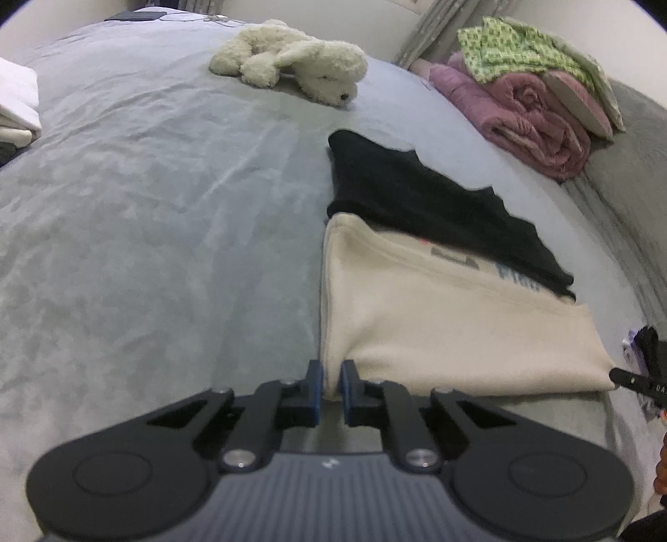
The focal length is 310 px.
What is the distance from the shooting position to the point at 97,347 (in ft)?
0.45

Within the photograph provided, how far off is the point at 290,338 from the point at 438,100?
112.6cm

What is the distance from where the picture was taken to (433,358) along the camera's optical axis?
0.641 ft

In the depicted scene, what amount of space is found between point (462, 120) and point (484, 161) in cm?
34.9

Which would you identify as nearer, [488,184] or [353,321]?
[353,321]

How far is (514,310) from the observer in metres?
0.28

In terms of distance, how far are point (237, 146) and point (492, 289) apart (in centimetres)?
30.2

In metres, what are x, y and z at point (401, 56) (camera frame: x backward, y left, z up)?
(-1.777, -0.523, 1.755)

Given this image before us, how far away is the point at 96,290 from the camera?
0.503 feet

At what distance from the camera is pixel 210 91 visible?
0.36 meters

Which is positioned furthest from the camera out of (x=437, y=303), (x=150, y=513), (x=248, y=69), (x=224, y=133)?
(x=248, y=69)

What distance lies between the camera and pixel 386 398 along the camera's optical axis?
0.301ft

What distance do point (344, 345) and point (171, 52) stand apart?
0.70 metres

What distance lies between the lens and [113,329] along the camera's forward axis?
146 mm

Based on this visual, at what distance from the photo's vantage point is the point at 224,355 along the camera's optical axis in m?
0.17

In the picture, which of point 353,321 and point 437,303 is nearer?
point 353,321

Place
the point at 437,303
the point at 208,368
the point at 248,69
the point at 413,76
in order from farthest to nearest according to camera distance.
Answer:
the point at 413,76 → the point at 248,69 → the point at 437,303 → the point at 208,368

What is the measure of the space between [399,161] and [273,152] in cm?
14.8

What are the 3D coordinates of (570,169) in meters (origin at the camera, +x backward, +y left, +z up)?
(-0.891, -0.953, 0.488)

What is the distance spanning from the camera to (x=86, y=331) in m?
0.14

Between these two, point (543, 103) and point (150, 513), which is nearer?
point (150, 513)

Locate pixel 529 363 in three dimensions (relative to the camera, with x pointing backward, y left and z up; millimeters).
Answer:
(-235, -179, -64)

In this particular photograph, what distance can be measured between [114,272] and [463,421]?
0.665 feet
